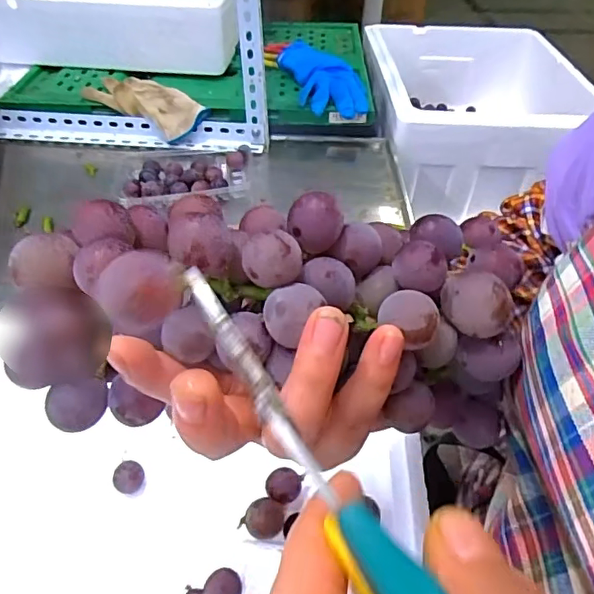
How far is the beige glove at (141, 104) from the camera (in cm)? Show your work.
Opposite edges: (103, 79), (196, 128)
Actual size ≈ 16.4 cm
Size in the image = √((196 − 103)² + (128 − 79)²) = 105 px
Focal length ≈ 530 px
Distance = focal length × actual size ÷ size in the image = 530 × 16.4 ÷ 105 = 82.8 cm
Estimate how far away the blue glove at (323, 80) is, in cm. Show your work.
Opposite edges: (281, 50), (366, 115)
Actual size ≈ 17.0 cm
Size in the image = √((366 − 281)² + (115 − 50)²) = 107 px
Distance = focal length × actual size ÷ size in the image = 530 × 17.0 ÷ 107 = 84.2 cm
